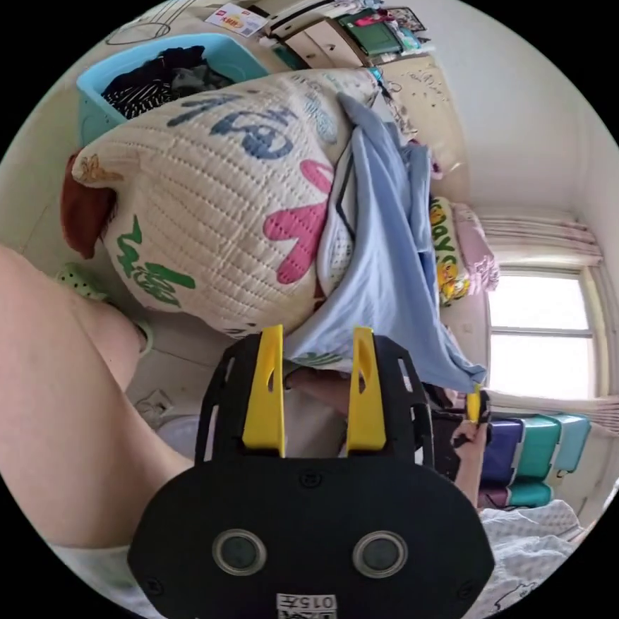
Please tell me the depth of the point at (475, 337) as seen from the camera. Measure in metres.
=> From the lens, the point at (475, 337) is about 1.48 metres away.
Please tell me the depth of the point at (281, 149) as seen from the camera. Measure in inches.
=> The point at (281, 149) appears at a camera distance of 5 inches.
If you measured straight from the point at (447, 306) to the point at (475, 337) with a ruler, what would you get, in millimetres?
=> The point at (447, 306) and the point at (475, 337) sit about 419 millimetres from each other.
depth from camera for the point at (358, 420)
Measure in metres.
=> The depth of the point at (358, 420) is 0.06 metres.
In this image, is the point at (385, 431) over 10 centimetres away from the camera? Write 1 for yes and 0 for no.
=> 0
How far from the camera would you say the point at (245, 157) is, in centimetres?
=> The estimated depth of the point at (245, 157) from the camera is 11 centimetres.
